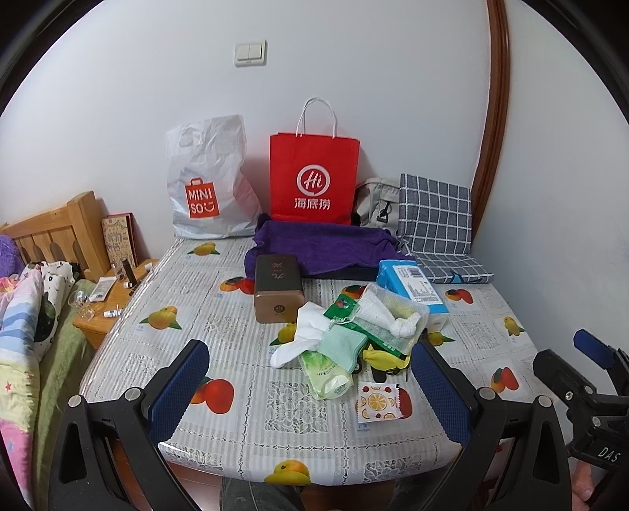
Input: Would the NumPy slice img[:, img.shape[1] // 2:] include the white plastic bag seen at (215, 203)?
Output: no
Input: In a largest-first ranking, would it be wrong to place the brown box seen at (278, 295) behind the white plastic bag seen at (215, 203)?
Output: no
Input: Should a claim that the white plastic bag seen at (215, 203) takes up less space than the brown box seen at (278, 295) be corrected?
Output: yes
